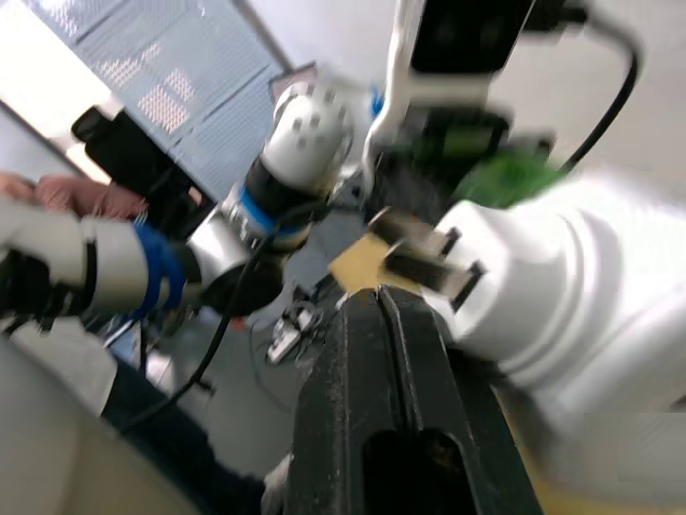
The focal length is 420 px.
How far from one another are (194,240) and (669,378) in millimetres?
328

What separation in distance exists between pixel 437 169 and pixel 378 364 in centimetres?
11.5

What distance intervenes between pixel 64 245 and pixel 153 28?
3.505 feet

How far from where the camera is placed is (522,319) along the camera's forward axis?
0.068m

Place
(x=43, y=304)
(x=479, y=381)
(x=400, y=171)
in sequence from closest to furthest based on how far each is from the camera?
(x=479, y=381)
(x=400, y=171)
(x=43, y=304)

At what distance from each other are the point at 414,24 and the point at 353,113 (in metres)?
0.130

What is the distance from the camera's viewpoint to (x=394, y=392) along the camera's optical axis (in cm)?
6.2

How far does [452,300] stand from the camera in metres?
0.076

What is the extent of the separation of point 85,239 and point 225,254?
96 millimetres

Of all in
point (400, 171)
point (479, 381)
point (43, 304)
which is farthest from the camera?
point (43, 304)

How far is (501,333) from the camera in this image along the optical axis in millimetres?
70

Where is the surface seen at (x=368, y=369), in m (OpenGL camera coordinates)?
(0.004, -0.017, -0.064)

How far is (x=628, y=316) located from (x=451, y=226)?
0.111ft

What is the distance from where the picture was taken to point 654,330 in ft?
0.198

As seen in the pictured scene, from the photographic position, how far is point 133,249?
11.78 inches

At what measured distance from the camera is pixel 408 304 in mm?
74

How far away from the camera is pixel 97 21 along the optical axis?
1067 mm

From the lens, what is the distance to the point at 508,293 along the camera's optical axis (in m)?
0.066

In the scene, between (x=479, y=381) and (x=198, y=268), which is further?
(x=198, y=268)

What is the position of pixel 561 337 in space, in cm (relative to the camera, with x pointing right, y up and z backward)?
(3.6, -1.3, -6.7)

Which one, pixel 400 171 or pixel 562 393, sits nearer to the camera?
pixel 562 393

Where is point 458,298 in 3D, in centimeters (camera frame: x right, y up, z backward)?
(2.1, -0.7, -7.5)
